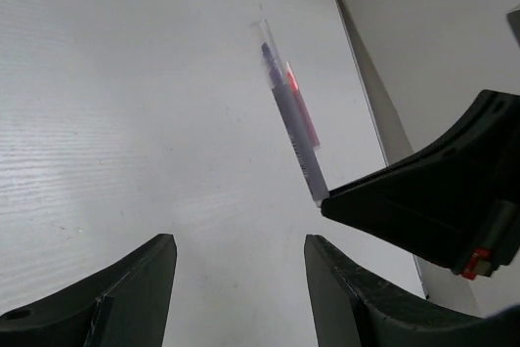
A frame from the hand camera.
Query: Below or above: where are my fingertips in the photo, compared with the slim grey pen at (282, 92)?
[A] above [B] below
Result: [B]
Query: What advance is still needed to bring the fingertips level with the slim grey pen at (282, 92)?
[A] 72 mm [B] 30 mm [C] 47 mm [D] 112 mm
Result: [D]
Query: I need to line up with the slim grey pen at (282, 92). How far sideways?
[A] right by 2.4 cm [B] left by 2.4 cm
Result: [A]
